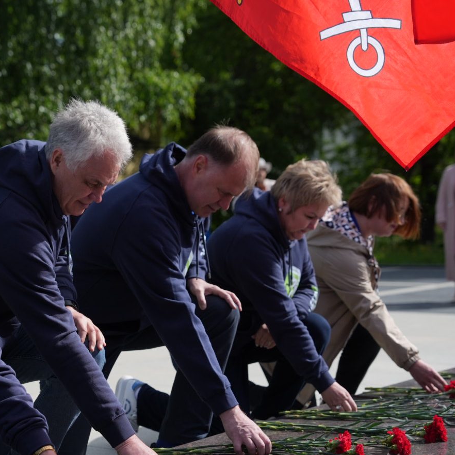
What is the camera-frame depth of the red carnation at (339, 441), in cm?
372.9
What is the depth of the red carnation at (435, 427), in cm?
402.7
